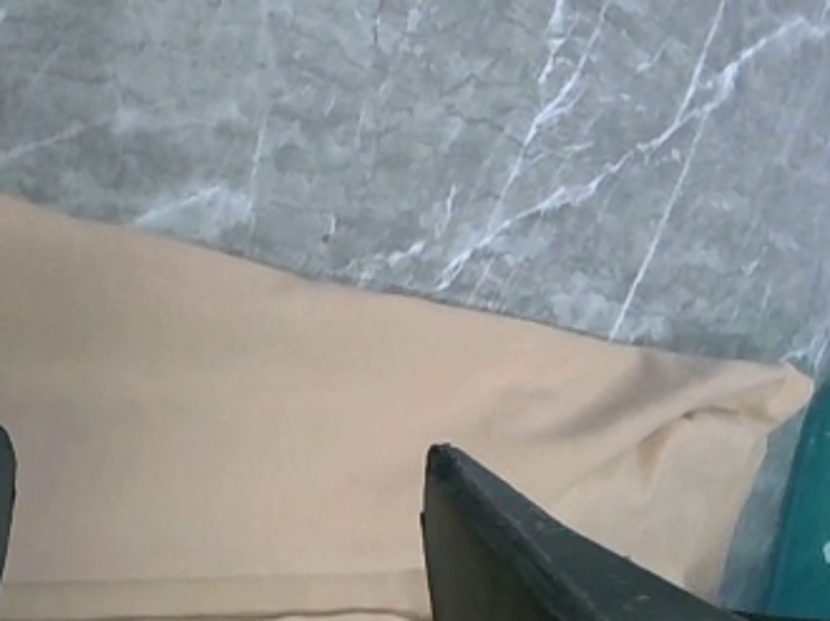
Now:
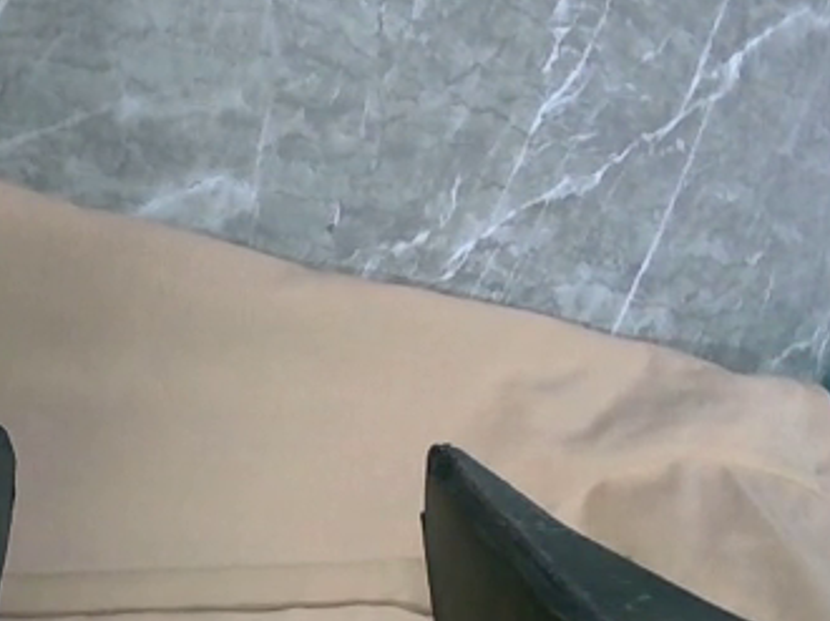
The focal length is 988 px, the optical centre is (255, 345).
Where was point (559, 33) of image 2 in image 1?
[554, 45]
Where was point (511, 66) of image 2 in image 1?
[506, 77]
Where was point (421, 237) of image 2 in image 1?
[416, 247]
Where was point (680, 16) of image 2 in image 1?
[674, 27]
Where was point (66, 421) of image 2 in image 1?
[63, 430]
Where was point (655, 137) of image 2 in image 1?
[650, 146]
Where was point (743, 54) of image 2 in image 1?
[738, 64]
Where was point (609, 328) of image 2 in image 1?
[606, 335]
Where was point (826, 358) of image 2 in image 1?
[823, 366]
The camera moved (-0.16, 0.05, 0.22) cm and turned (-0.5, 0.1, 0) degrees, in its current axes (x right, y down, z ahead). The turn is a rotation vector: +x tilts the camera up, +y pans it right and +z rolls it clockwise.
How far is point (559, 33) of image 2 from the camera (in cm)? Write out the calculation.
Match in image 1: (554, 45)
Lens distortion: small
With the camera's turn undone = (554, 45) rotated by (0.5, -0.1, 0) degrees = (553, 36)
Parallax in x = 553 - 559 = -6 px, too small to triangulate
Estimated depth ≈ 36.5 cm
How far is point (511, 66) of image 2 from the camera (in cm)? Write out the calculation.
Match in image 1: (506, 77)
Lens distortion: small
With the camera's turn undone = (506, 77) rotated by (0.5, -0.1, 0) degrees = (505, 68)
Parallax in x = 505 - 511 = -6 px, too small to triangulate
Estimated depth ≈ 35.1 cm
